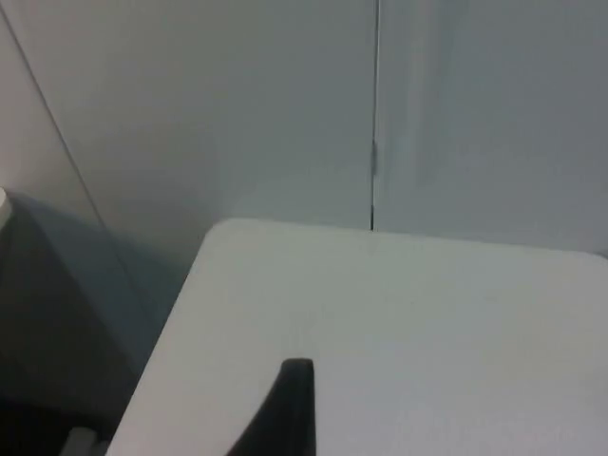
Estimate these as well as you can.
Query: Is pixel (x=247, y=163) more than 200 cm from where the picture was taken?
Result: no
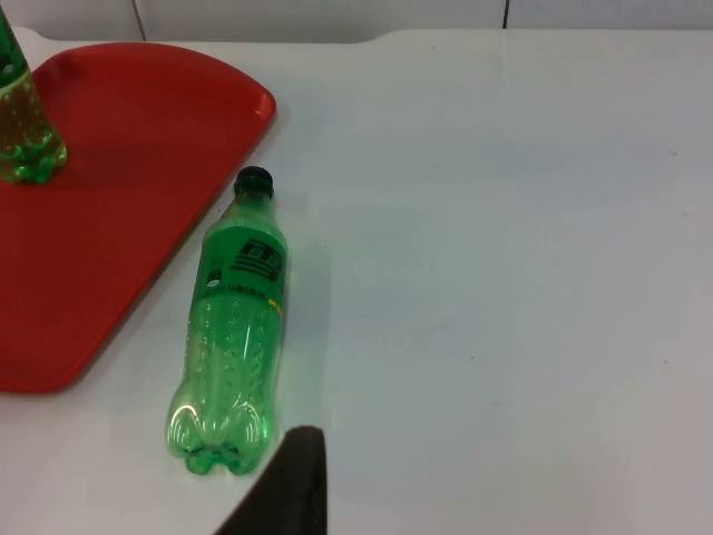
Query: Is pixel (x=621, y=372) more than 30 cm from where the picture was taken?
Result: yes
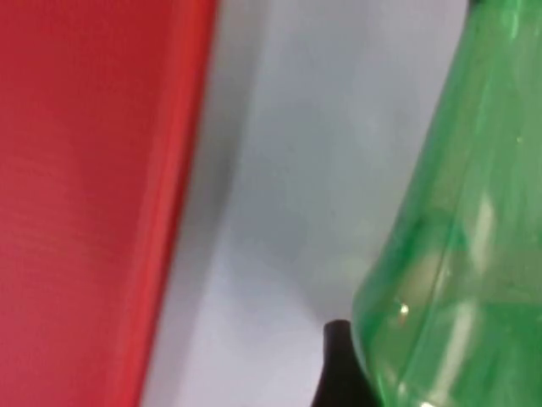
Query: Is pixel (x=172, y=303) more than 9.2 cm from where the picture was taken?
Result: yes
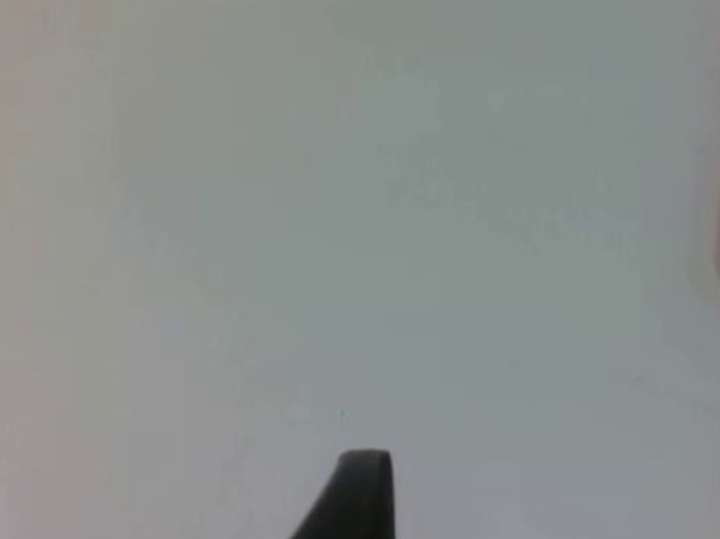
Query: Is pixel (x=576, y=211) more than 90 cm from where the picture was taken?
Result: no
